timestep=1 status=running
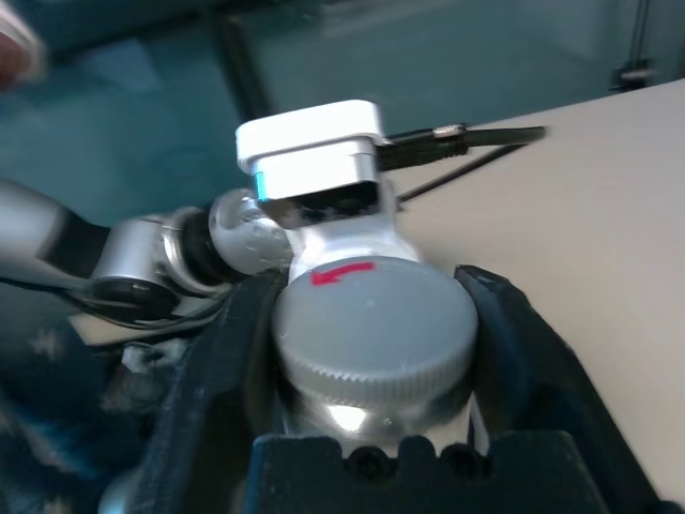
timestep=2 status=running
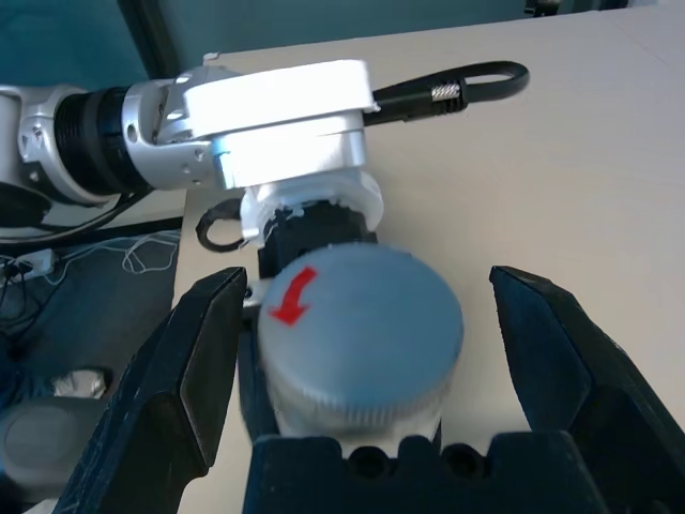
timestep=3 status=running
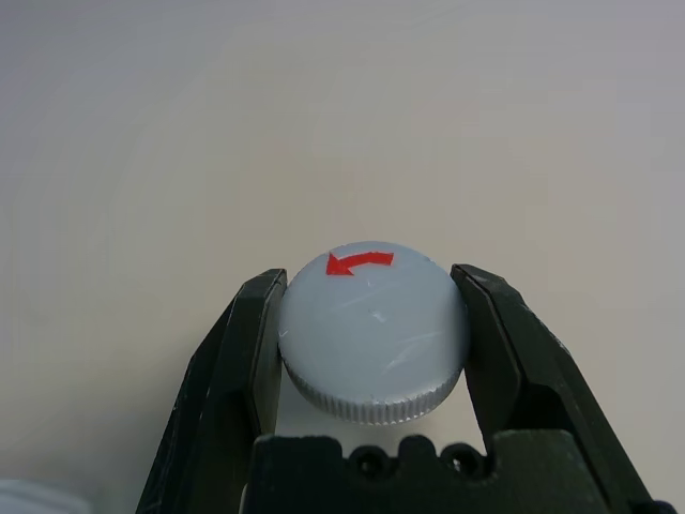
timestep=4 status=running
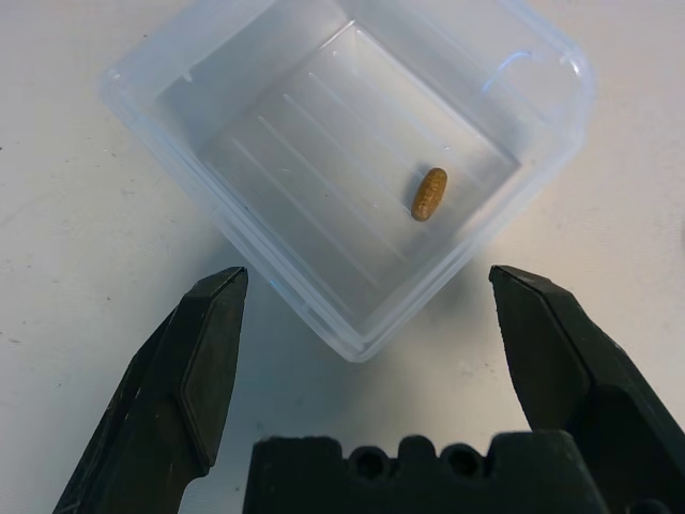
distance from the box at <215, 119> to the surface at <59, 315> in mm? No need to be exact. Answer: The real-world distance between the box at <215, 119> and the surface at <59, 315> is approximately 92 mm.
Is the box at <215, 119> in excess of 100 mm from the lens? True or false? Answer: True
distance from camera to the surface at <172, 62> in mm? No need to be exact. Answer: As far as I can tell, the surface at <172, 62> is 171 mm from the camera.
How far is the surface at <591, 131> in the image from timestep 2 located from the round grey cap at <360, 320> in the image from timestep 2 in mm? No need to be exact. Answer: Between the surface at <591, 131> in the image from timestep 2 and the round grey cap at <360, 320> in the image from timestep 2, the distance is 443 mm.
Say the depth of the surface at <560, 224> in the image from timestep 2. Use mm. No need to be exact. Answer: Looking through the camera, the surface at <560, 224> in the image from timestep 2 is about 356 mm away.
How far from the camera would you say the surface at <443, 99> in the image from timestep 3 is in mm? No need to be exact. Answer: The range from the camera to the surface at <443, 99> in the image from timestep 3 is 257 mm.
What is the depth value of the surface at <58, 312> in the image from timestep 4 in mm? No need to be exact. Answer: The range from the camera to the surface at <58, 312> in the image from timestep 4 is 148 mm.
